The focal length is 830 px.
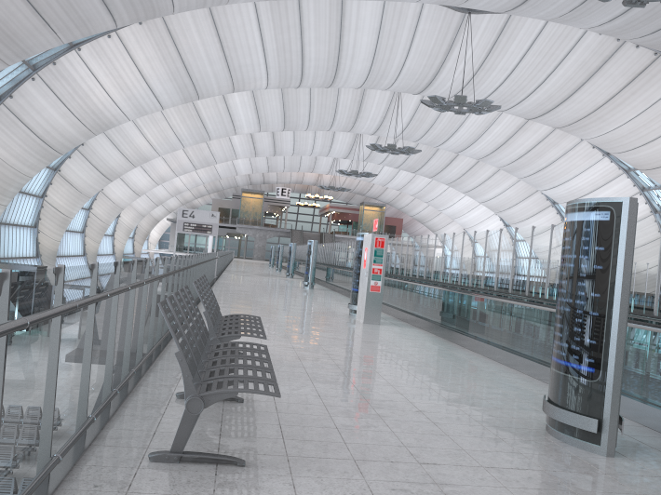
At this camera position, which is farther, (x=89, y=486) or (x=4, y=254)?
(x=4, y=254)

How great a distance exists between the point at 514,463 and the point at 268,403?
2239mm

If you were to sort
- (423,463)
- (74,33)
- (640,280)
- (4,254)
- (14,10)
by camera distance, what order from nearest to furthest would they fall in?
(423,463) < (640,280) < (14,10) < (74,33) < (4,254)

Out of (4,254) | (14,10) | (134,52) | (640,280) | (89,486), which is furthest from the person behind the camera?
(4,254)

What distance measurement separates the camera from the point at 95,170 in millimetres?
62733

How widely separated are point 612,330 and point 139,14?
1081 inches

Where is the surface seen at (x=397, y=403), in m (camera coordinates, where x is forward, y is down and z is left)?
(7.36, 1.39, -0.61)

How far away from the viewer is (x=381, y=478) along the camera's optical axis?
15.5ft

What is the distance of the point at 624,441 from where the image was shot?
6470 mm

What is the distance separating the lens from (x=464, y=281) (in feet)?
64.6

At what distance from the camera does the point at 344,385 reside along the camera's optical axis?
812 cm

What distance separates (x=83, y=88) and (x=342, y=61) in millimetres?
13623

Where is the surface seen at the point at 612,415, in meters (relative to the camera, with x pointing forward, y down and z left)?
(5.83, 1.21, -2.02)

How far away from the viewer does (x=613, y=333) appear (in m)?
5.87

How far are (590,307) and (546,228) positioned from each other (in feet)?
29.0

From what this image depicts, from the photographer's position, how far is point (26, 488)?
3585mm

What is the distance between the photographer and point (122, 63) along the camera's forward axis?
4229cm

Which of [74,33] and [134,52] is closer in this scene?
[74,33]

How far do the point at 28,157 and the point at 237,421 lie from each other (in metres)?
42.5

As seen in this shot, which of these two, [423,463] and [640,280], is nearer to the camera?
[423,463]

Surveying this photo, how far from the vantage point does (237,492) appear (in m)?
4.23

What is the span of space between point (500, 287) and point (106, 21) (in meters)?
19.4

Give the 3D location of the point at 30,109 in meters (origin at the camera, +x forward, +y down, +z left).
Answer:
(42.56, -6.97, 15.08)
